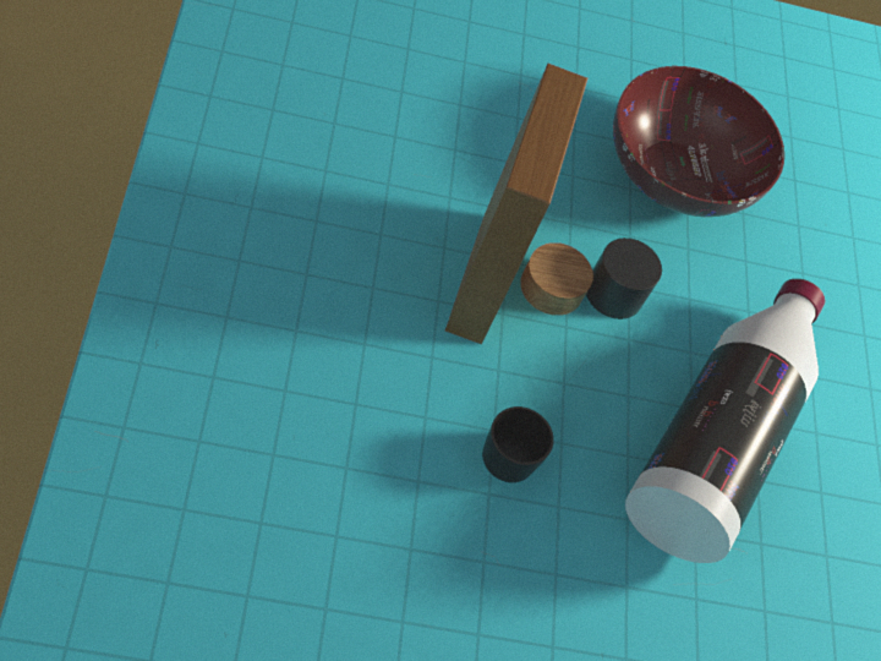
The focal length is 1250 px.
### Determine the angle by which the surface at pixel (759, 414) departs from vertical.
about 78°

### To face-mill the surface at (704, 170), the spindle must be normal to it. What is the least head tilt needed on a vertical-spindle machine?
about 1°

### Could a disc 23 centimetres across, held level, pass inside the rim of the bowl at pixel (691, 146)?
no

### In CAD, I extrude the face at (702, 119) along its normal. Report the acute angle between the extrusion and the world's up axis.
about 45°

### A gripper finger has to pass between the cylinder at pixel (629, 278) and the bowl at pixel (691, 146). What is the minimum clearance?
about 4 centimetres

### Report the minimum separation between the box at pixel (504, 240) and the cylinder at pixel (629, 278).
about 5 centimetres

